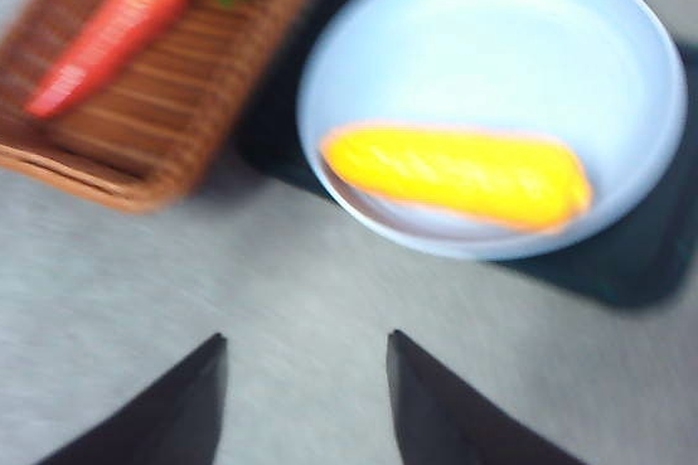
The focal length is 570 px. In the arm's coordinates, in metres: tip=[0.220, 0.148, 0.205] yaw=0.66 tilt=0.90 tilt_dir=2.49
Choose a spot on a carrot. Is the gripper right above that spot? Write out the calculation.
Carrot: pixel (107, 33)
Spot straight below the gripper: (422, 444)
Offset right in the image ≈ -0.181 m
Offset up in the image ≈ 0.262 m
Image right, in the arm's axes = (cos(yaw), sin(yaw)) = (cos(0.66), sin(0.66)) = (0.790, 0.613)
Image up, in the arm's axes = (-sin(yaw), cos(yaw)) = (-0.613, 0.790)
Move = offset right · image right + offset up · image up = -0.181 · (0.790, 0.613) + 0.262 · (-0.613, 0.790) = (-0.304, 0.096) m
New position = tip + move = (0.220, 0.148) + (-0.304, 0.096) = (-0.084, 0.244) m
Length of the move = √((-0.304)² + 0.096²) = 0.319 m
Lined up (within 0.02 m)? 0.319 ≥ 0.02, so no
